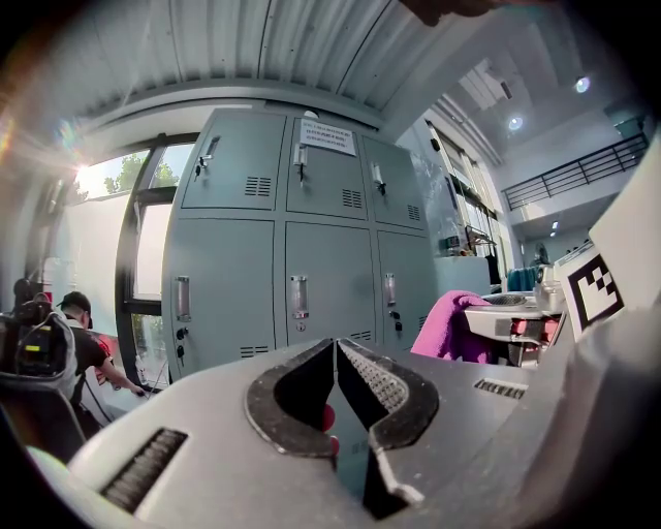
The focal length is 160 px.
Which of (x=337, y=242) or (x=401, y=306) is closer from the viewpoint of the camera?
(x=337, y=242)

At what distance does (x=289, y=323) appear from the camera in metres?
0.366

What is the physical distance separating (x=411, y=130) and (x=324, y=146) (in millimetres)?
2117

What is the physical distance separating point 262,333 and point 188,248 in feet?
0.917

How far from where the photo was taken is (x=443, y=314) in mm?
148

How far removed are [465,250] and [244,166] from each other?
102.8cm

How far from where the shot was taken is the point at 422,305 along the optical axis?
0.532 metres

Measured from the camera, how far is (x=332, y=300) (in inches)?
16.28

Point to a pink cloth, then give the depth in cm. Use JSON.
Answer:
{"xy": [455, 330], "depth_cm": 14.8}

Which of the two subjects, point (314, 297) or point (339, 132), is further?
point (339, 132)

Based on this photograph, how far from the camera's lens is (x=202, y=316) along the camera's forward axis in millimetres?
296

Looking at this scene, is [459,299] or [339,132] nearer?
[459,299]

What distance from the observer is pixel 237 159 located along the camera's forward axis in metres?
0.371

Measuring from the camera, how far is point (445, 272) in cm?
56.5

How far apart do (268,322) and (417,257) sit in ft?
1.812

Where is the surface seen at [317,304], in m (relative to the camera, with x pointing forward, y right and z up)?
(0.398, -0.037, -0.106)

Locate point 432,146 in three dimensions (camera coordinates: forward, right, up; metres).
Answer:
(1.739, 1.484, 1.740)

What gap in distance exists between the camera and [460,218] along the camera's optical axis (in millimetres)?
1579
